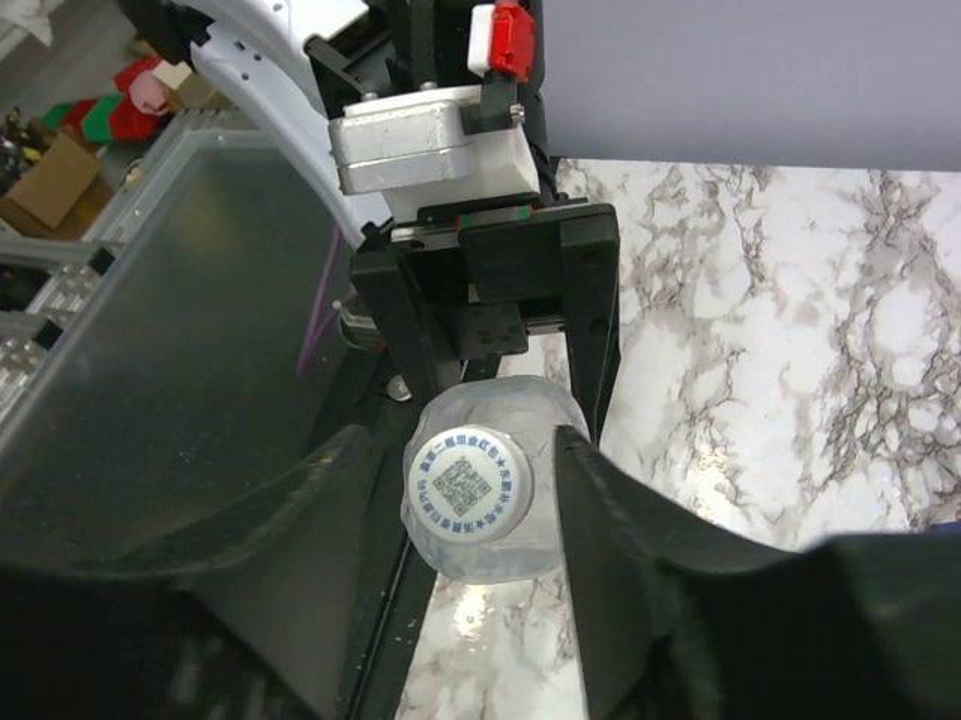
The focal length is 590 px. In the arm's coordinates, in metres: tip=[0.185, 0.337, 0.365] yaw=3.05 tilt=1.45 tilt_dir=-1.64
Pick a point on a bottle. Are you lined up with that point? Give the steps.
Bottle: pixel (478, 509)
Going straight down, the gripper lands at: (465, 451)
Error right in the picture ~ 0.001 m
Error up in the picture ~ -0.010 m
Picture right, in the arm's axes = (cos(yaw), sin(yaw)) = (cos(3.05), sin(3.05)) = (-0.996, 0.091)
Picture up, in the arm's axes = (-sin(yaw), cos(yaw)) = (-0.091, -0.996)
Move = error right * picture right + error up * picture up = 0.001 * (-0.996, 0.091) + (-0.010) * (-0.091, -0.996) = (0.000, 0.010) m
Goal = tip + move = (0.185, 0.337) + (0.000, 0.010) = (0.185, 0.347) m
Distance to move = sqrt(0.000**2 + 0.010**2) = 0.010 m
Lined up (within 0.02 m)? 0.010 < 0.02, so yes
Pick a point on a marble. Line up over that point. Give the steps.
Marble: pixel (786, 404)
Going straight down, the gripper lands at: (465, 451)
Error right in the picture ~ 0.215 m
Error up in the picture ~ 0.176 m
Picture right, in the arm's axes = (cos(yaw), sin(yaw)) = (cos(3.05), sin(3.05)) = (-0.996, 0.091)
Picture up, in the arm's axes = (-sin(yaw), cos(yaw)) = (-0.091, -0.996)
Move = error right * picture right + error up * picture up = 0.215 * (-0.996, 0.091) + 0.176 * (-0.091, -0.996) = (-0.230, -0.156) m
Goal = tip + move = (0.185, 0.337) + (-0.230, -0.156) = (-0.045, 0.181) m
Distance to move = sqrt((-0.230)**2 + (-0.156)**2) = 0.278 m
Lined up already (within 0.02 m)? 0.278 >= 0.02, so no
